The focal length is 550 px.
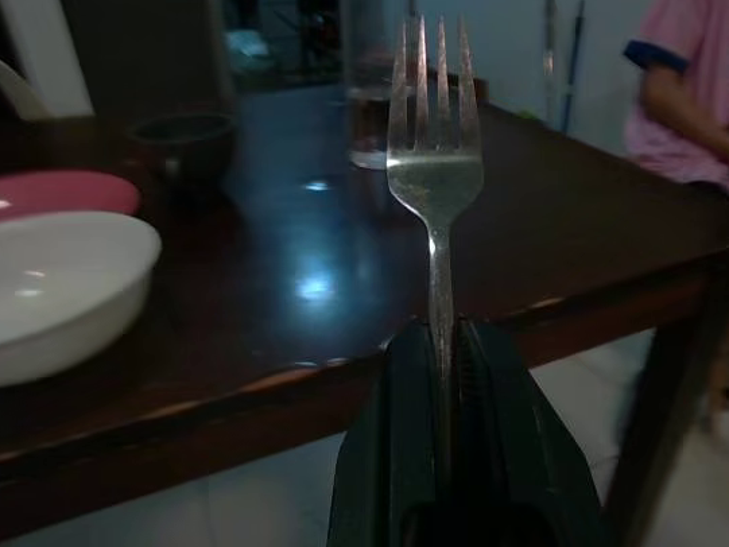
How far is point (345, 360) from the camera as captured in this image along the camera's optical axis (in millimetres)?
315

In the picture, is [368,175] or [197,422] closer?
[197,422]

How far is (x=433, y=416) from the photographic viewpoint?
77mm

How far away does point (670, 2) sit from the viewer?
105.6cm

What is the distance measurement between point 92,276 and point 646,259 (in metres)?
0.395

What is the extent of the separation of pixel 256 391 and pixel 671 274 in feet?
0.984

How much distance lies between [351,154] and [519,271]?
269 millimetres

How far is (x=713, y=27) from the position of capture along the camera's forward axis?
1.042 metres

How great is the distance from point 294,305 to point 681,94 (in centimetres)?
104.0

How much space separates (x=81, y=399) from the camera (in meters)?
0.297

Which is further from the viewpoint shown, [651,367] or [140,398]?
[651,367]

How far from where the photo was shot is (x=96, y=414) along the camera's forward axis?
0.944ft

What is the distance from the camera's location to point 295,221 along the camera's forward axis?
48.3 cm

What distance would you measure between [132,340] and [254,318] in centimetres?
7.3

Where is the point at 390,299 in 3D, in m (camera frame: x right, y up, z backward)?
(0.017, -0.018, -0.367)

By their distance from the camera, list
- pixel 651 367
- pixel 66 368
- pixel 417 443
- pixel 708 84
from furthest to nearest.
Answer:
pixel 708 84 → pixel 651 367 → pixel 66 368 → pixel 417 443

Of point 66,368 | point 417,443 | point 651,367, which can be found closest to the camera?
point 417,443

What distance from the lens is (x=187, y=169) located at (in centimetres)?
49.2

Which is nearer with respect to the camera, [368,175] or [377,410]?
[377,410]

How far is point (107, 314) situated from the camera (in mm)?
291

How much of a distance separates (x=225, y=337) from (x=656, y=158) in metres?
1.038

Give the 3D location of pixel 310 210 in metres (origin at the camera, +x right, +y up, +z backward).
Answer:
(-0.049, 0.056, -0.499)

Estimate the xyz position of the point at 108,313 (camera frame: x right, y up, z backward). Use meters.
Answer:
(-0.134, -0.021, -0.291)
